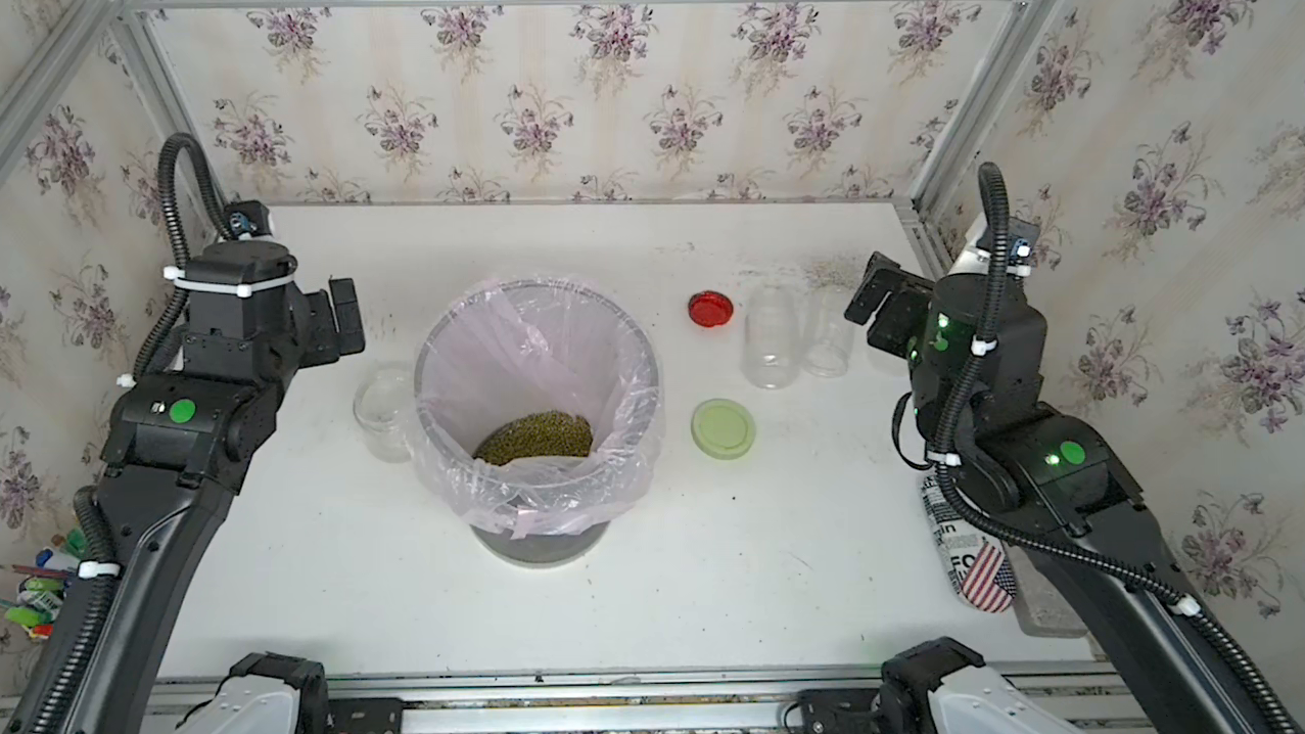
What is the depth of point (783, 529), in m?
0.89
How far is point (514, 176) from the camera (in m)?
1.23
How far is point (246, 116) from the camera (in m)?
1.14
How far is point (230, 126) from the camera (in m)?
1.15
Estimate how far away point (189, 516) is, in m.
0.43
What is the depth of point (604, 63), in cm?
109.4
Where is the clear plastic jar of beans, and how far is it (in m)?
(775, 309), 1.075 m
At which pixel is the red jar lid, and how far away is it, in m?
(706, 310), 1.094 m
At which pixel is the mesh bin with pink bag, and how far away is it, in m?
(536, 412), 0.954 m
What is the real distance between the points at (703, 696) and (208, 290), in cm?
64.4
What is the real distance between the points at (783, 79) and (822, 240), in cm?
27.3
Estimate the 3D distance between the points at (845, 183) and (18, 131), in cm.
115.7
